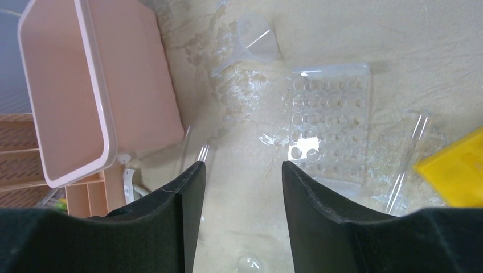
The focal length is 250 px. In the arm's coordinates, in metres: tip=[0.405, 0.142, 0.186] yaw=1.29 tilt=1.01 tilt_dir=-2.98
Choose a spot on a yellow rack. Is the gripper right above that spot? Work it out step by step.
Yellow rack: pixel (456, 171)
Where the gripper would land: (326, 150)
Error right in the picture ≈ 0.119 m
Error up in the picture ≈ -0.015 m
Picture right, in the arm's axes = (cos(yaw), sin(yaw)) = (cos(1.29), sin(1.29)) = (0.277, 0.961)
Picture up, in the arm's axes = (-sin(yaw), cos(yaw)) = (-0.961, 0.277)
Move = error right * picture right + error up * picture up = 0.119 * (0.277, 0.961) + (-0.015) * (-0.961, 0.277) = (0.047, 0.110) m
Target = tip + move = (0.405, 0.142) + (0.047, 0.110) = (0.452, 0.252) m
Distance to move = sqrt(0.047^2 + 0.110^2) = 0.120 m
Lined up (within 0.02 m)? 0.120 >= 0.02, so no
